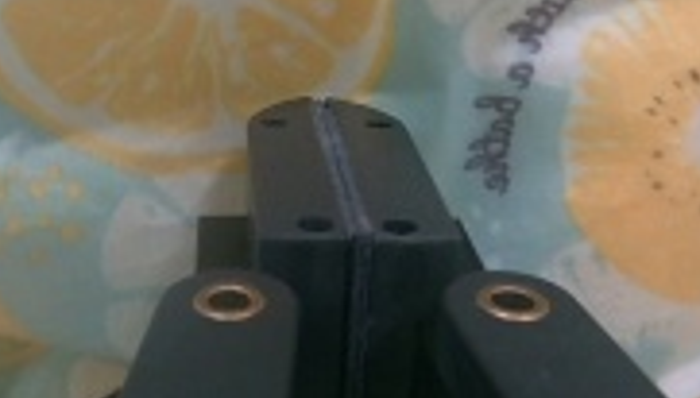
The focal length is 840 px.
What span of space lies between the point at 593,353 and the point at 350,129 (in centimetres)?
5.4

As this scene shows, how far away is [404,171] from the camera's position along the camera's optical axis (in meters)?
0.101

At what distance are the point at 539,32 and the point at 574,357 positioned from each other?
0.066 meters

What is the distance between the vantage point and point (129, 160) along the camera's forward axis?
12.5 cm

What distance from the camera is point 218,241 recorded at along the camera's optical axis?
0.102m

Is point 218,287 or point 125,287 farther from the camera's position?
point 125,287

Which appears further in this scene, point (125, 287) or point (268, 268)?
point (125, 287)

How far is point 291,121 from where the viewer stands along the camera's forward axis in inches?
4.68

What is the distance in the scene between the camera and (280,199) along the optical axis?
0.306ft

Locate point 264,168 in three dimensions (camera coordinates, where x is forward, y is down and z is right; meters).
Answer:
(0.100, -0.004, -0.010)

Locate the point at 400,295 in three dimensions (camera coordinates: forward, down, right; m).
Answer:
(0.088, 0.010, 0.005)

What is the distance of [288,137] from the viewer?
0.368ft

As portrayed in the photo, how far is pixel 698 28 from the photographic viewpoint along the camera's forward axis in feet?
0.426

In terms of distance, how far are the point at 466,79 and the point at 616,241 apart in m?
0.033

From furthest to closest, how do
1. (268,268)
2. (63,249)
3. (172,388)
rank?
1. (63,249)
2. (268,268)
3. (172,388)

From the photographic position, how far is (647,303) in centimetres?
13.2

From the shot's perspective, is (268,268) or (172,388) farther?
(268,268)

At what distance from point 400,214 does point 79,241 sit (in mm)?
54

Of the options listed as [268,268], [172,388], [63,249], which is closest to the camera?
[172,388]

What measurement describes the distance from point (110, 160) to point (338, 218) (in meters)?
0.050

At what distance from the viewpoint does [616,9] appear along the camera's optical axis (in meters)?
0.128

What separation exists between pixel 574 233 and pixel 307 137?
0.045 metres

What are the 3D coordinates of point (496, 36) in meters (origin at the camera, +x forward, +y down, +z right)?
(0.127, -0.024, 0.021)
